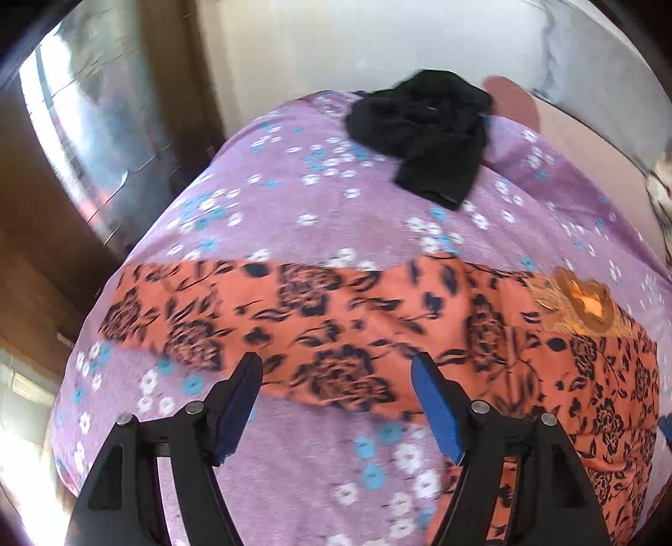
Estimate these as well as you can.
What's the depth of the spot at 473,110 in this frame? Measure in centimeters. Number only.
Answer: 36.0
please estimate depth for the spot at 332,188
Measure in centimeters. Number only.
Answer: 36.5
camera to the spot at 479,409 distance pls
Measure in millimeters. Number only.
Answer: 68
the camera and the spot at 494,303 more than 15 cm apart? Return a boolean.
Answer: true
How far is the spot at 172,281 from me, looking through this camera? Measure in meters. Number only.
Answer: 0.263
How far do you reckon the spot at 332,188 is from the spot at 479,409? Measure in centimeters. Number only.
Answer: 35.5
